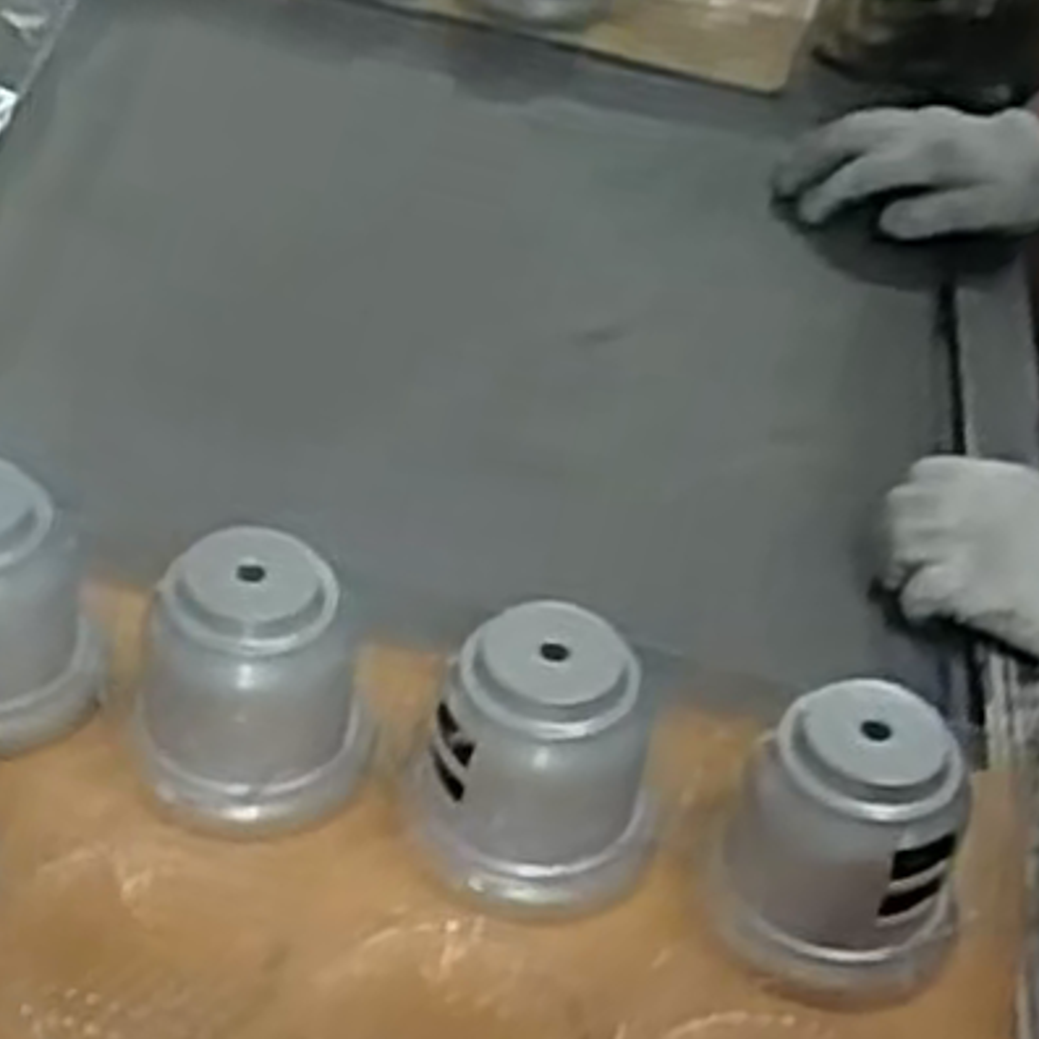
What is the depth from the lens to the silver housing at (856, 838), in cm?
62.5
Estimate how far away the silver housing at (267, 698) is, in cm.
65.7
